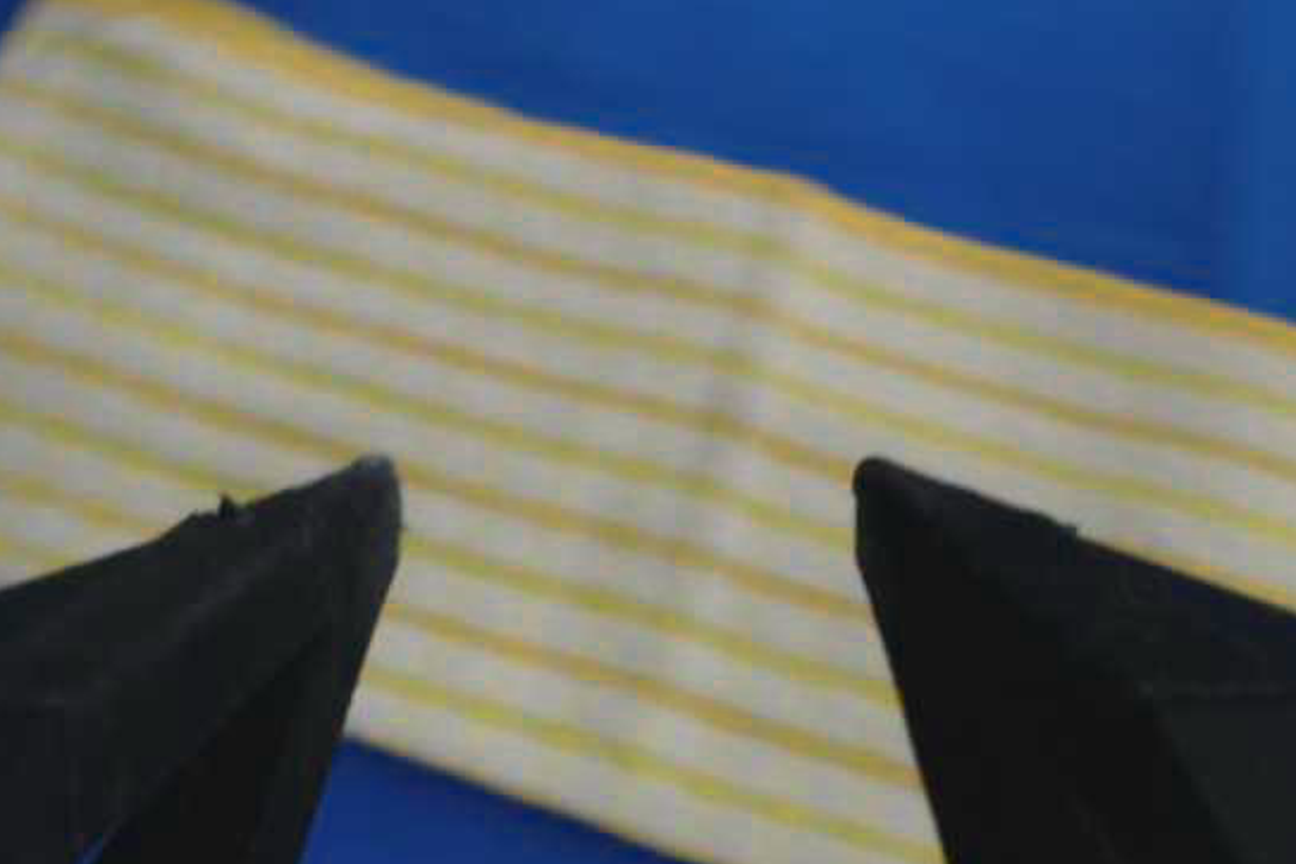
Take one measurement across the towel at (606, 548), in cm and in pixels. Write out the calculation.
Real size: about 13.4 cm
Edge pixels: (530, 800), (724, 165)
Size in the image = sqrt((724 - 530)^2 + (800 - 165)^2) = 664 px
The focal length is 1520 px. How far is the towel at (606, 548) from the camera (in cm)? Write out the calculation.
Distance from the camera = focal length * real size / size in the image = 1520 * 13.4 / 664 = 30.7 cm
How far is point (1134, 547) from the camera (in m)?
0.29
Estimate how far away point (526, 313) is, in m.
0.30
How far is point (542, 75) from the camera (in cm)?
32.3
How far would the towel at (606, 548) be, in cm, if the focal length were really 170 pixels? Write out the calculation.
Distance from the camera = focal length * real size / size in the image = 170 * 13.4 / 664 = 3.4 cm
